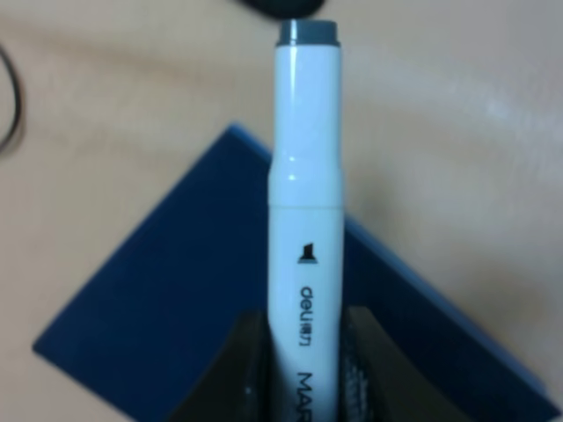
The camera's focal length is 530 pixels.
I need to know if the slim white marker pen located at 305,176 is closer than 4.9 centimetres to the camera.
No
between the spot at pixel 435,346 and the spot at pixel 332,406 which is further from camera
The spot at pixel 435,346
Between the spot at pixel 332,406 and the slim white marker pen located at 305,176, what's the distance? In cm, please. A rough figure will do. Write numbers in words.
Five centimetres
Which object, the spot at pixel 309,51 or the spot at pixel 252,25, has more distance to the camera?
The spot at pixel 252,25
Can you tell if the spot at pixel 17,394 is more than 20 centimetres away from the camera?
Yes
